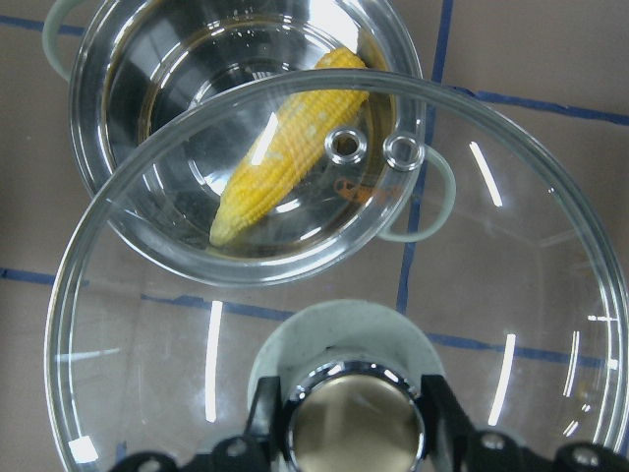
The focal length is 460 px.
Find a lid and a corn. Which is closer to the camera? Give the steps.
Lid: pixel (514, 290), depth ≈ 44.4 cm
Corn: pixel (287, 149), depth ≈ 33.2 cm
Compare the depths: 33.2 < 44.4
Answer: corn
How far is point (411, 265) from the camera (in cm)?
44.2
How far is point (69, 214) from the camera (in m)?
0.437
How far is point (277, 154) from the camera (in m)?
0.333
